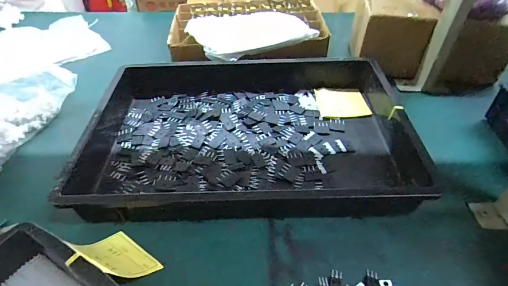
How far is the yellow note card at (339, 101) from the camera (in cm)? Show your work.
Endpoints: (316, 103), (366, 103)
Actual size ≈ 10.8 cm
Size in the image = 366 - 316 = 50 px
Focal length ≈ 320 px
Depth = focal length * actual size / size in the image = 320 * 10.8 / 50 = 69.1 cm
